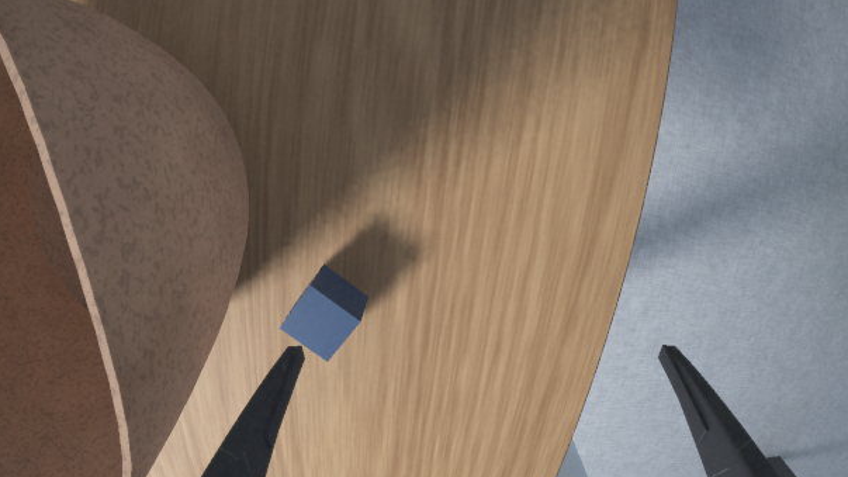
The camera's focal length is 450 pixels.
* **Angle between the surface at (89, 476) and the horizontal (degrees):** 87
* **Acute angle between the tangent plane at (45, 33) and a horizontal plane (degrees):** 89
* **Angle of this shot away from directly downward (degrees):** 16
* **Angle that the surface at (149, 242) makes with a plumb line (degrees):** 3
